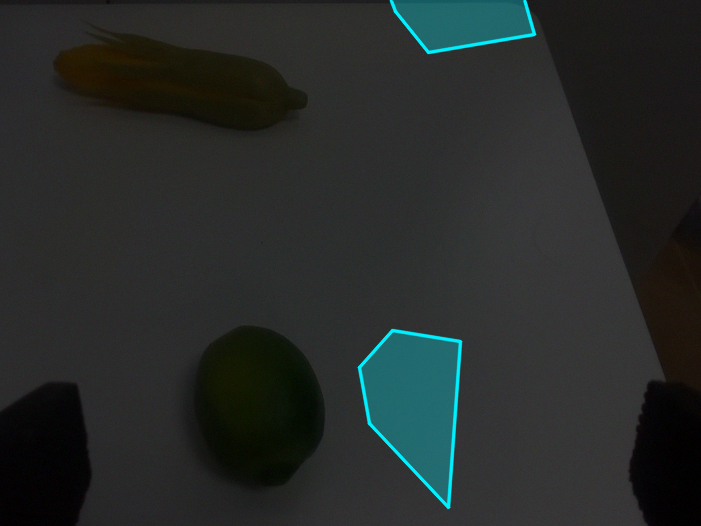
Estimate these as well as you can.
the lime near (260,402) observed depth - 31.9 centimeters
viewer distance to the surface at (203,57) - 47.5 centimeters
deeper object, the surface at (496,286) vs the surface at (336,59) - the surface at (336,59)
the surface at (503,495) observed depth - 33.4 centimeters
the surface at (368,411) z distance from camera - 36.3 centimeters
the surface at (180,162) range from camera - 47.9 centimeters
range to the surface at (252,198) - 45.9 centimeters
